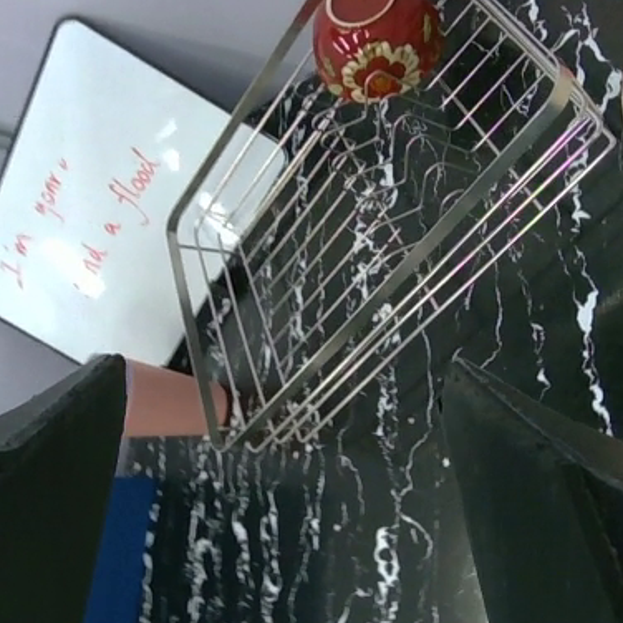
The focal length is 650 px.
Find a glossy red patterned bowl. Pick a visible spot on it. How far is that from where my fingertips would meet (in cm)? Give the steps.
Where the fingertips would meet: pixel (277, 368), depth ≈ 14.9 cm
Glossy red patterned bowl: pixel (380, 40), depth ≈ 51.8 cm
Ahead = object depth − fingertip depth = 51.8 − 14.9 = 36.9 cm
Right of the fingertips ≈ 7.8 cm
Down from the fingertips ≈ -21.4 cm
Distance = √(ahead² + right² + down²) = √(36.9² + 7.8² + (-21.4)²) = 43.4 cm
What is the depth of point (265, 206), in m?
0.761
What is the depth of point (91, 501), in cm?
12.3
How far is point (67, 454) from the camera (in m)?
0.110
